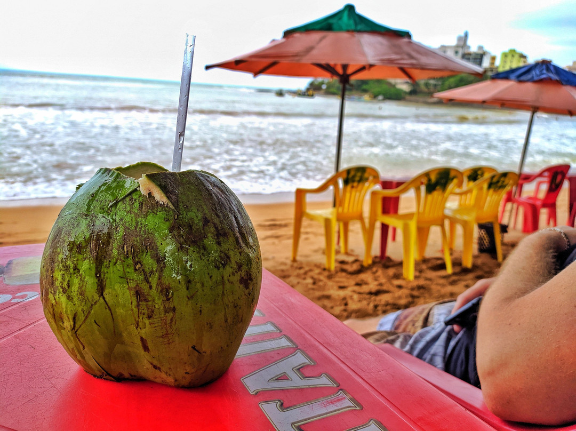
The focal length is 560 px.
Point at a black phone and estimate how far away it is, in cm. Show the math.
Pixel: (465, 314)
Edges: (446, 325), (481, 300)
Span in the image = √((481 − 446)² + (325 − 300)²) = 43 px
True span ≈ 9.0 cm
Distance from the camera = focal length × true span ÷ span in the image = 560 × 9.0 ÷ 43 = 117.2 cm
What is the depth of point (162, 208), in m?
0.83
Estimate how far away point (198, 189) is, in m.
0.85
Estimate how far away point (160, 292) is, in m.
0.82
